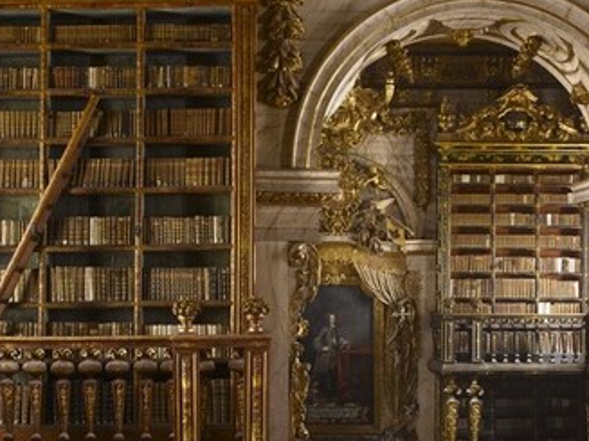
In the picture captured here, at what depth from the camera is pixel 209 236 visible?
30.1ft

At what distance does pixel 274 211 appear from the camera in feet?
31.4

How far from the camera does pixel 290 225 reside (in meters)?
9.57

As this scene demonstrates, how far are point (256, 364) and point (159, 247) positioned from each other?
96 cm

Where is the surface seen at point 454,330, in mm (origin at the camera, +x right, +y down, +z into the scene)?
(1463, 1003, 14169)

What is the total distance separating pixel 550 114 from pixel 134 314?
6.20 metres

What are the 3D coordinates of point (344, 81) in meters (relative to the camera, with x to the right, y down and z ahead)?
(0.32, -0.88, 9.81)

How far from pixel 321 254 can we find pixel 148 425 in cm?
574

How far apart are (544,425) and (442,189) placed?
237 cm

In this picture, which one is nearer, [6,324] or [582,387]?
[6,324]

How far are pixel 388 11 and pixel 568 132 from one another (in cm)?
498

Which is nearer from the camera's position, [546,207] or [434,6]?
[434,6]

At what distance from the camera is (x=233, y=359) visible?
8.80m

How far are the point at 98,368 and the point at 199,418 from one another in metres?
0.63

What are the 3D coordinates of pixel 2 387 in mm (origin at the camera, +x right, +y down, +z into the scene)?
(-1667, 956, 8928)

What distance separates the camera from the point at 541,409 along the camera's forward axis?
46.9ft

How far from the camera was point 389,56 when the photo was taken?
10239mm

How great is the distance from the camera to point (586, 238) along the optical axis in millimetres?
14234

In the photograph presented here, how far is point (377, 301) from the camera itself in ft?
47.3

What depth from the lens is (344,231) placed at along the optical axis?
561 inches

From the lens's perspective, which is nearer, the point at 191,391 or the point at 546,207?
the point at 191,391
